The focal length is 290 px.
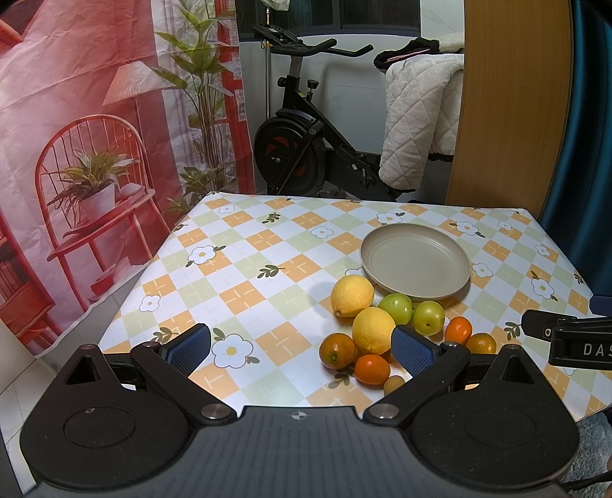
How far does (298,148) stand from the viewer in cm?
135.4

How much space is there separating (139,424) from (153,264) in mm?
529

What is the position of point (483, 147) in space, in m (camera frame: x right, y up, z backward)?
(0.511, 0.312, -0.632)

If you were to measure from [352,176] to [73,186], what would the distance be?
1170 millimetres

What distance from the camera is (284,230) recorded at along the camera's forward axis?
0.579m

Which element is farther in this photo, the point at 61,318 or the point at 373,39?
the point at 373,39

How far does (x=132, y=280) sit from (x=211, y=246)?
0.632 meters

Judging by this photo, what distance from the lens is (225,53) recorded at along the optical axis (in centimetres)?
89.7

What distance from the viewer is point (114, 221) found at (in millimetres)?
829

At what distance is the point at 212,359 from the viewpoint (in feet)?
1.158

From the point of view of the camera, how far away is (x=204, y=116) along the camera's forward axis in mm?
975

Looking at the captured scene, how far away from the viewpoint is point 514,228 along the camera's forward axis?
1.802 ft

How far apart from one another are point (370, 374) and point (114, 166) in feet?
3.060

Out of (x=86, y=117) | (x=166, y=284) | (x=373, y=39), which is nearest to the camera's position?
(x=166, y=284)

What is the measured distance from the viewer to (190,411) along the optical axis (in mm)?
59

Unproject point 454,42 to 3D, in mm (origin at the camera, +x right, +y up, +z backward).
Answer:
(542, 759, -668)

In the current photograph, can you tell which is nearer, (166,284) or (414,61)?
(166,284)

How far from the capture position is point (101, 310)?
0.862 meters

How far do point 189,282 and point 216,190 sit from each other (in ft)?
2.601

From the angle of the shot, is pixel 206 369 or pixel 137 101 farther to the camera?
pixel 137 101

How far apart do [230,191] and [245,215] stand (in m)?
0.658

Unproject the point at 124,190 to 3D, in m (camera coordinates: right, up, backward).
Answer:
(-0.599, 0.236, -0.824)

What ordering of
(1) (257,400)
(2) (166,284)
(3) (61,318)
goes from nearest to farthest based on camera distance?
(1) (257,400), (2) (166,284), (3) (61,318)
